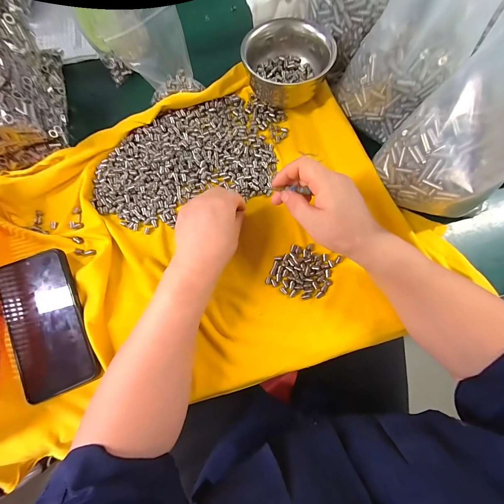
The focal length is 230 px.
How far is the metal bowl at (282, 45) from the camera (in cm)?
33.9
